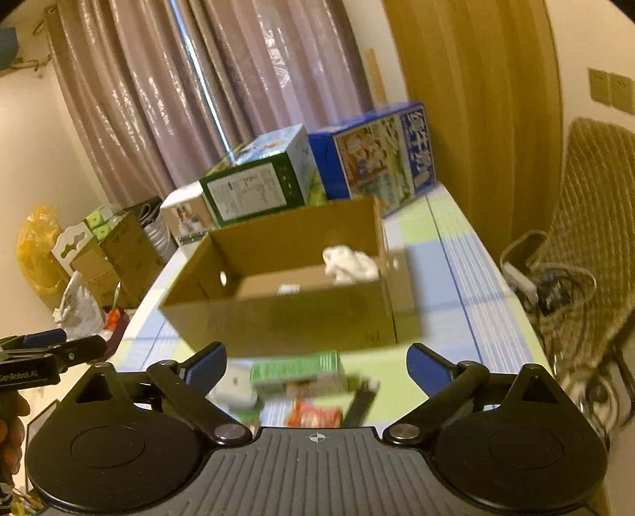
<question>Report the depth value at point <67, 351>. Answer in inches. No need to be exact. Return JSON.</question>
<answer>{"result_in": 6}</answer>
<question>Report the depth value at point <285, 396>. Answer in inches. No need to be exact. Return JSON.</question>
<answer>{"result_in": 14}</answer>
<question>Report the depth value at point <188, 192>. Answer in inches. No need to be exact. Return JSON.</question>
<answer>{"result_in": 26}</answer>
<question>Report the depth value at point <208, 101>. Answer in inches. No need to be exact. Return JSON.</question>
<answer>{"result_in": 52}</answer>
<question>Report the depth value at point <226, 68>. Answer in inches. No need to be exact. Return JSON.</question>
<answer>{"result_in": 48}</answer>
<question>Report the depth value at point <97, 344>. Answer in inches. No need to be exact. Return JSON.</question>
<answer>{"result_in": 7}</answer>
